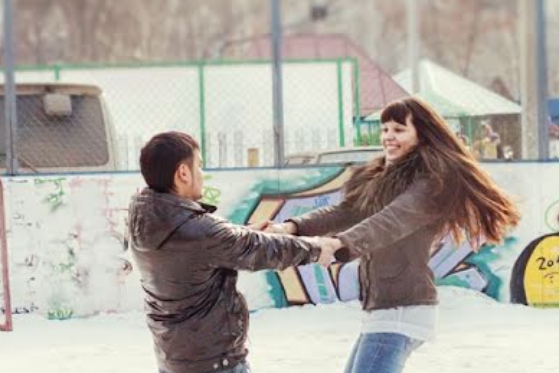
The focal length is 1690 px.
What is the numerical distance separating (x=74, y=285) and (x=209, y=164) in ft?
4.85

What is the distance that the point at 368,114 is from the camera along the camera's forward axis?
1351 centimetres

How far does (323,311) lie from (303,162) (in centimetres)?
124

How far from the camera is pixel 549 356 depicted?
10659 mm

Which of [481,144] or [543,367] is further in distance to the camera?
[481,144]

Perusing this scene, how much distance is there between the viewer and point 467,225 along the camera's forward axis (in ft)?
17.6

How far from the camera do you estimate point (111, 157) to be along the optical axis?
1337cm

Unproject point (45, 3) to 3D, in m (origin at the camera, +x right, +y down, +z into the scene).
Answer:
(-6.03, -4.71, 43.62)

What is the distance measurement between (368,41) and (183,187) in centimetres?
4803

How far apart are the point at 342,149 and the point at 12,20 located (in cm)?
289

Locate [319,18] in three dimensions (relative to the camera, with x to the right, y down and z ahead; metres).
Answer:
(0.71, -3.04, 30.70)

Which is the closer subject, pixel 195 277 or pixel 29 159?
pixel 195 277

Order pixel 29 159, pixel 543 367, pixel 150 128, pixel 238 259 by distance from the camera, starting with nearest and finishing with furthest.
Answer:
pixel 238 259 → pixel 543 367 → pixel 29 159 → pixel 150 128

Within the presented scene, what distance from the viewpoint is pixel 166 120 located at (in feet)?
59.1

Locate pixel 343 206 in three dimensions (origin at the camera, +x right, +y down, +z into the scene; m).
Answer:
(0.21, 0.06, 5.44)

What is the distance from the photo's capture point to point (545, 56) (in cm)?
1392

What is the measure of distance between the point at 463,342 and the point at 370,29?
45640mm

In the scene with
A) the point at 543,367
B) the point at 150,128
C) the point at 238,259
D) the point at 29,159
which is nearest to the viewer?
the point at 238,259

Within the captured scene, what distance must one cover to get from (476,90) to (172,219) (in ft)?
33.0

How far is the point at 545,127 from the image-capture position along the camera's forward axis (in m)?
13.6

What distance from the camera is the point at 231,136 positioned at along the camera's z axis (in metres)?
13.9

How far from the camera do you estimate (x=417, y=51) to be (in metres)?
30.0
